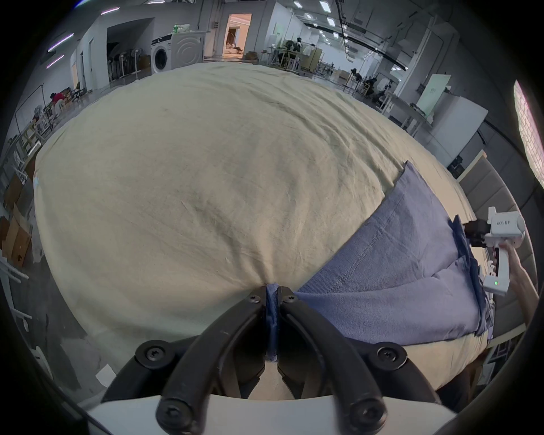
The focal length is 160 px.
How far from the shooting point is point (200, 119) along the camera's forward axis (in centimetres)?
18.5

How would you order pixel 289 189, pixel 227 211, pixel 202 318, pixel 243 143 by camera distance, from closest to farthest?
pixel 202 318 < pixel 227 211 < pixel 289 189 < pixel 243 143

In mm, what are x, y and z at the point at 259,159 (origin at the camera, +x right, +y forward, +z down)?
(-13, 158, -60)

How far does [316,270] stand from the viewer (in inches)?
5.30

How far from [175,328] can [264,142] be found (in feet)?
0.646

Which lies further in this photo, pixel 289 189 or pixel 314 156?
pixel 314 156

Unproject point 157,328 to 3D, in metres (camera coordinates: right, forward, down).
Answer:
(-0.072, 0.068, 0.069)

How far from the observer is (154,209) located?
0.106 metres

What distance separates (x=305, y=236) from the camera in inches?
5.03

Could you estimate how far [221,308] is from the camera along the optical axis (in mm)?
87

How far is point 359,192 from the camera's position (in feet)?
0.562

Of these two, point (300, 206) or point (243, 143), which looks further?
point (243, 143)

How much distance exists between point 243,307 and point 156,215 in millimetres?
93

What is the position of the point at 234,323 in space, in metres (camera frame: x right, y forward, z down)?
(-0.018, 0.067, 0.051)

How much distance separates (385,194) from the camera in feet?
0.672

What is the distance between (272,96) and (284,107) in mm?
65

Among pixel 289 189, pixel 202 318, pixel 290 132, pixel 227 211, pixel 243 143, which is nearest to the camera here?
pixel 202 318

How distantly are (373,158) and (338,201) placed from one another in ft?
0.488

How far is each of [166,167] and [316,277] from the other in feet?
0.568

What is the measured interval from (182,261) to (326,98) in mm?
551

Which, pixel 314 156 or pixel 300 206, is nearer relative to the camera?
pixel 300 206

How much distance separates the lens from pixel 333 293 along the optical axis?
128 mm

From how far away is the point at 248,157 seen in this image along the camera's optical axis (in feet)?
0.514
